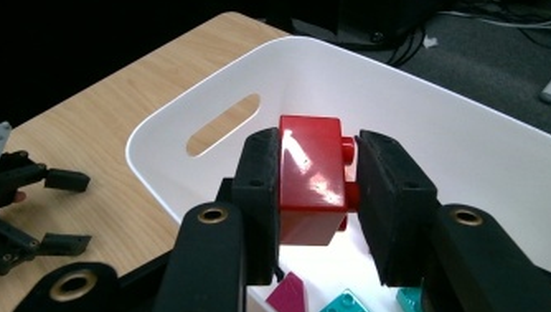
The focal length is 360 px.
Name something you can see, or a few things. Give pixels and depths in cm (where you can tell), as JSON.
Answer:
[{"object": "slotted handle", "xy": [225, 122]}, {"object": "white bin", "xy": [517, 156], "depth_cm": 22.5}, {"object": "magenta wedge", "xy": [291, 301], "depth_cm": 26.6}]

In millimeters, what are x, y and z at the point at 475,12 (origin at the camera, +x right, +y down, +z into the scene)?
(1025, -734, 1768)

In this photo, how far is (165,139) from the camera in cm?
27.1

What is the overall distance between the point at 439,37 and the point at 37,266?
1797 mm

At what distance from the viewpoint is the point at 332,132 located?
0.371 ft

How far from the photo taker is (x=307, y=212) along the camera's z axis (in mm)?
96

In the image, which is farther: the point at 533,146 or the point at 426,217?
the point at 533,146

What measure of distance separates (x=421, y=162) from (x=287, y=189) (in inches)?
8.84

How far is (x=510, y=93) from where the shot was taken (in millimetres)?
1385

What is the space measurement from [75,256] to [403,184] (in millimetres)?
373

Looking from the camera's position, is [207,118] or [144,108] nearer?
[207,118]

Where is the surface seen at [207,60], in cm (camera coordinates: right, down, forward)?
(-10.6, -14.9, 55.9)

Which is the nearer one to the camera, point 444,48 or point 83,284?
point 83,284

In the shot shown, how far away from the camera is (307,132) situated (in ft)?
0.371

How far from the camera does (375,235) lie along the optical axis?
0.087m

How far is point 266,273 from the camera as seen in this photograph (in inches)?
3.24

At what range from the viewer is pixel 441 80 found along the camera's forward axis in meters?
1.479

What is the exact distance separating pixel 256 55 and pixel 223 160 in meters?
0.098
